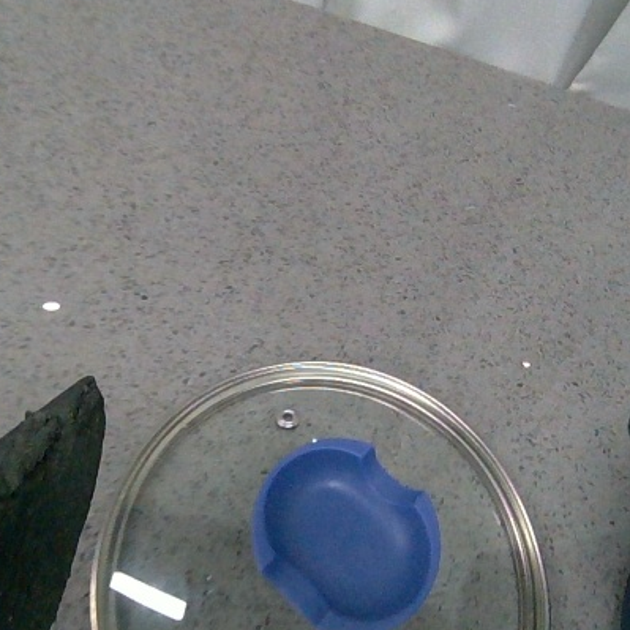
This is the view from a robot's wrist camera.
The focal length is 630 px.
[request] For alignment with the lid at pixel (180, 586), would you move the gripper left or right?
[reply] Left.
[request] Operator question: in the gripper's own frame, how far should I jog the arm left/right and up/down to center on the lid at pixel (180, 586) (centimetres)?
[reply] 5.5 cm to the left, then 14.1 cm down.
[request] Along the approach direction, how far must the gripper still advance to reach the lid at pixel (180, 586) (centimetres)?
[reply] 6.4 cm.
